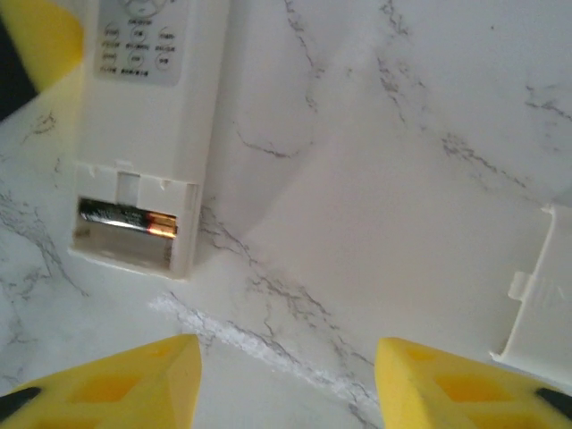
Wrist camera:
Query: Is the white remote control at pixel column 154, row 51 on the gripper's line, within 4 centimeters? (yes/no)
Result: No.
Query: Would the gripper still be short of the battery at pixel column 155, row 223 after advancing 2 centimeters in the direction it points? (yes/no)
Result: Yes.
Query: In this wrist-cam shot, is the battery at pixel column 155, row 223 right of the fingers? (yes/no)
Result: No.
Query: How far should the end effector advance along its axis to be level with the white remote control at pixel column 154, row 51 in centimeters?
Result: Roughly 6.5 centimeters.
Query: how much up/down does the arm need to go, in the gripper's frame, to face the battery at pixel column 155, row 223 straight on
In centimeters, please.
Result: Up 1.4 centimeters.
